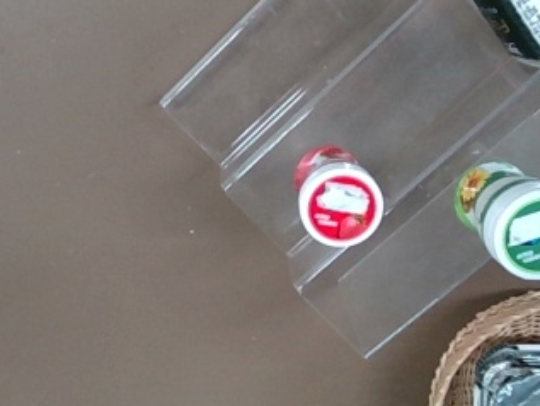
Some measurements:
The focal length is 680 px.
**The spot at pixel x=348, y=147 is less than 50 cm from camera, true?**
No

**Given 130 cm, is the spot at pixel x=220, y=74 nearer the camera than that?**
Yes

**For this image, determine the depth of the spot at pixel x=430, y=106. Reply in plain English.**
It's roughly 59.9 cm from the lens.

